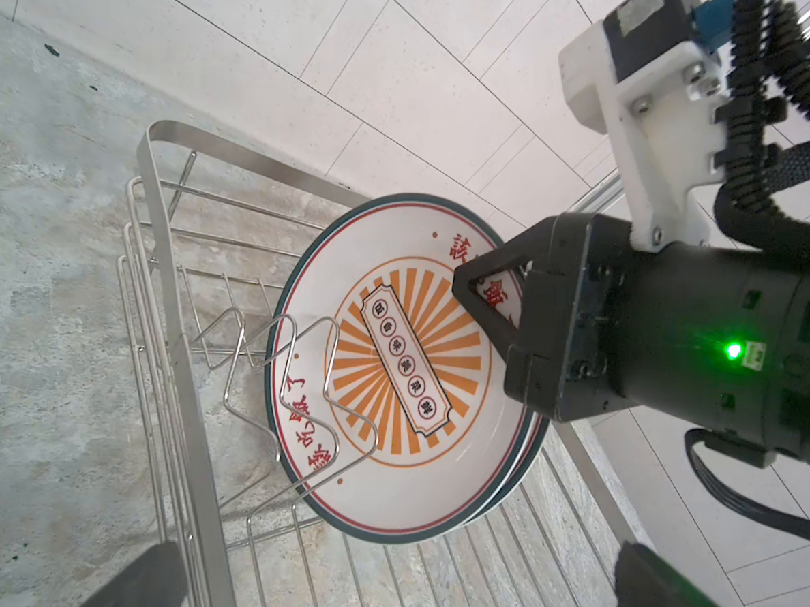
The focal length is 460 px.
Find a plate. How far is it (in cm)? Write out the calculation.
Pixel: (408, 385)
Edge pixels: (358, 207), (428, 537)
Apparent span = sqrt((428 - 358)^2 + (537 - 207)^2) = 337 px
Real span: about 18.8 cm
Depth = focal length * real span / apparent span = 460 * 18.8 / 337 = 25.7 cm
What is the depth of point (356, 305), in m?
0.30
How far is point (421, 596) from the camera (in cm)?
30.6
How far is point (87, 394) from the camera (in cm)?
23.7
